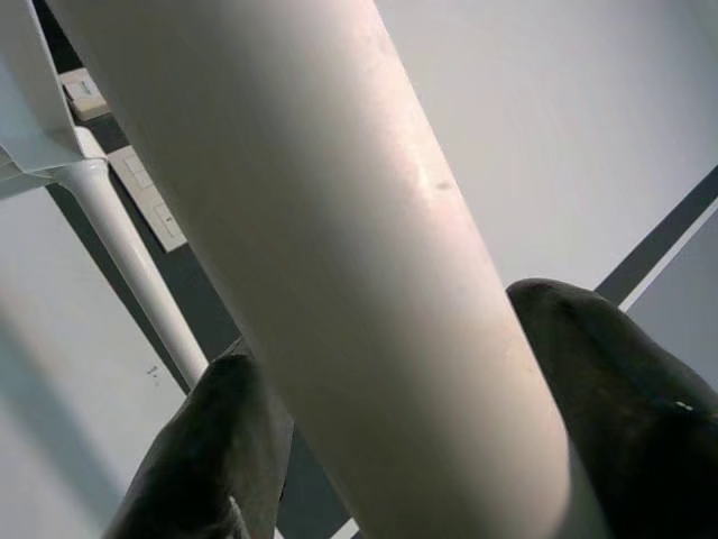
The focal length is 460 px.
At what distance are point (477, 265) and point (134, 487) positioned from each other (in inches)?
2.16

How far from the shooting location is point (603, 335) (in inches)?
2.61

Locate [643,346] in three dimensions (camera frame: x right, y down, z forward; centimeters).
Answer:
(4.0, 1.2, 6.4)

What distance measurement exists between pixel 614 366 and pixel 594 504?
1.9 cm

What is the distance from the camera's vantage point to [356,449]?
0.06m

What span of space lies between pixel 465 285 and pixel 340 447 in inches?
1.12

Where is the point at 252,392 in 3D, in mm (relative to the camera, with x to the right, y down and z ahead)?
(-16, 19, 68)

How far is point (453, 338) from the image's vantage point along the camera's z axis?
0.06 metres

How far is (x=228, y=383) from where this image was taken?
0.223 feet

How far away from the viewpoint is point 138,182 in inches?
25.89

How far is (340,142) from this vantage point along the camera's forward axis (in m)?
0.06

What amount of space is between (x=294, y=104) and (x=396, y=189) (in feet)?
0.05

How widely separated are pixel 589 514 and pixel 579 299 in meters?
0.03

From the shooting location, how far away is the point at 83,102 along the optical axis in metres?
0.66

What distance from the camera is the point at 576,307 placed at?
7.2cm

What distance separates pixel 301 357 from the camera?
60 millimetres

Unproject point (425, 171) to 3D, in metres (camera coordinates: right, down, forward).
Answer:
(0.009, -0.012, 0.058)

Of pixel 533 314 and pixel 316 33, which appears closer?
pixel 316 33
